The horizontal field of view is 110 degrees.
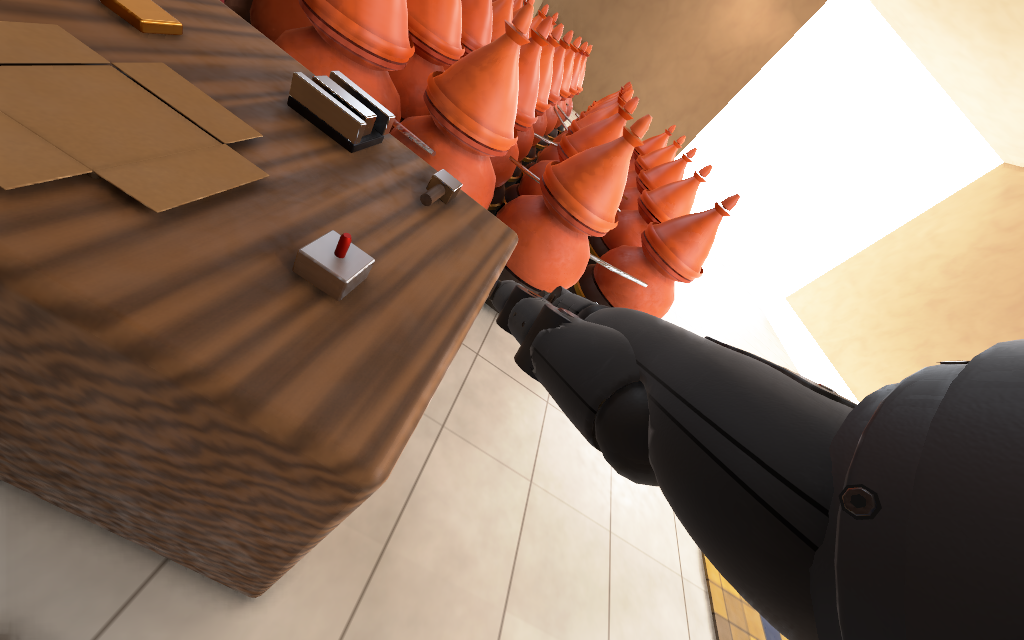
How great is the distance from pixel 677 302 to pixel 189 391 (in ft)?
12.964

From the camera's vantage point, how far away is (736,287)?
19.943ft

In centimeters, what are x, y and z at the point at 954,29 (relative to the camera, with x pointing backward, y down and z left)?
(-499.8, -404.1, -615.5)

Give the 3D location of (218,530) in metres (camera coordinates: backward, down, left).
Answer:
(-0.514, 0.301, 0.420)

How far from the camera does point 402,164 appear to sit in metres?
0.675

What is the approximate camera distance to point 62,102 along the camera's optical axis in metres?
0.353

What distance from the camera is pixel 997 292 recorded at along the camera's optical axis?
5.530m

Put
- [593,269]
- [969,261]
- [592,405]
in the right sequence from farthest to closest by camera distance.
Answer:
[969,261] → [593,269] → [592,405]

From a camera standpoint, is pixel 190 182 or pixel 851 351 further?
pixel 851 351

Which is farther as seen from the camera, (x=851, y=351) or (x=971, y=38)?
(x=851, y=351)

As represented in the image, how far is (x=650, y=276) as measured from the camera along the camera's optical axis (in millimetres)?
2106

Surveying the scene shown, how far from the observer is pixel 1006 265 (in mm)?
5640

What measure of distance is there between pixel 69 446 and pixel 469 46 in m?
2.823

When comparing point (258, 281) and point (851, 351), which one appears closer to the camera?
point (258, 281)

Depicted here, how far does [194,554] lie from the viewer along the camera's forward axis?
641mm

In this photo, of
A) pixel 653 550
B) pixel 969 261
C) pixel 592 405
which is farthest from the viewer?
pixel 969 261

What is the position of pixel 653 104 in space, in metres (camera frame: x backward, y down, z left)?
(-7.193, -4.314, -2.833)

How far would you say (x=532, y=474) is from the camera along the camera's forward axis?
4.515 ft

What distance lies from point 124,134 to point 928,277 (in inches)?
393.88

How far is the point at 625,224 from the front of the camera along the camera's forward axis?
2719 millimetres

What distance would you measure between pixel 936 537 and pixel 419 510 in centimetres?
120.8

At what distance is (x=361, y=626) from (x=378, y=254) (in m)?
0.893

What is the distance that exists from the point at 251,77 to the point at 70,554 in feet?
3.029
